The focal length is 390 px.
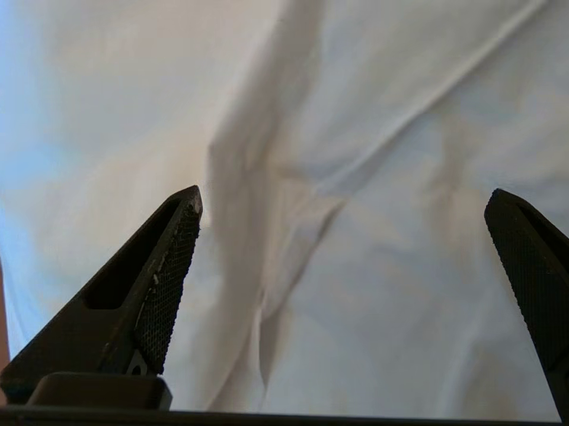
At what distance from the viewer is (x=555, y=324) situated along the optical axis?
0.270ft

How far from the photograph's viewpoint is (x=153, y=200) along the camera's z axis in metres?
0.185

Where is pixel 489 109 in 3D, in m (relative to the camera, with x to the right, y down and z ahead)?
(0.075, -0.038, 0.137)

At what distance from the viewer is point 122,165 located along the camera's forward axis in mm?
194

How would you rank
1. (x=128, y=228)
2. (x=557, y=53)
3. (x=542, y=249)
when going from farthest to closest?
(x=128, y=228)
(x=557, y=53)
(x=542, y=249)

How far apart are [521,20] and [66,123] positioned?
0.211m

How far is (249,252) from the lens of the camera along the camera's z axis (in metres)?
0.167

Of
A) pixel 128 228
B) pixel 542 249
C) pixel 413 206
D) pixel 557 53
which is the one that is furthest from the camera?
pixel 128 228

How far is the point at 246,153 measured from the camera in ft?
0.514

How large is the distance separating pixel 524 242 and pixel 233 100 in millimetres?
122

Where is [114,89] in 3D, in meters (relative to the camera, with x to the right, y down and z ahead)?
(-0.084, -0.061, 0.196)

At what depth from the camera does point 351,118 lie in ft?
0.458

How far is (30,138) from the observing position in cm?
22.0

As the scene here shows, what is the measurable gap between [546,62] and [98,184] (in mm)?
200

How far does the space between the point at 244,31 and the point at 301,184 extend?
0.074m

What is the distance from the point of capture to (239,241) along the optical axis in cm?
16.5

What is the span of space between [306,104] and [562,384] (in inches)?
4.46

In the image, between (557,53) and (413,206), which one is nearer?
(557,53)

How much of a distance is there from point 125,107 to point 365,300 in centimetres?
14.8

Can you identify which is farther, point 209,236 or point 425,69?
point 209,236

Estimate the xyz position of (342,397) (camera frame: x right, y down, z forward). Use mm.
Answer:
(29, 91, 186)

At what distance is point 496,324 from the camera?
14.4cm

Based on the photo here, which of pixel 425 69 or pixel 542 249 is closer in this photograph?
pixel 542 249
